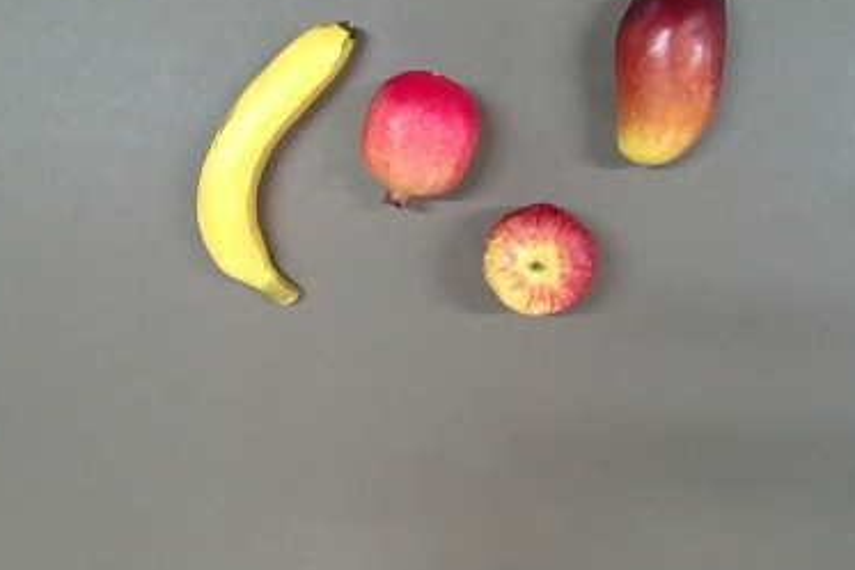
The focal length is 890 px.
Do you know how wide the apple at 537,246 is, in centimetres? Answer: Around 7.0 cm across.
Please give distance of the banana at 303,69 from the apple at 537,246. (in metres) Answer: Best guess: 0.188 m.
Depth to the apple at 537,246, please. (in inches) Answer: It's 21.8 in away.
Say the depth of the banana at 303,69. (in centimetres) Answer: 57.1 cm, roughly.
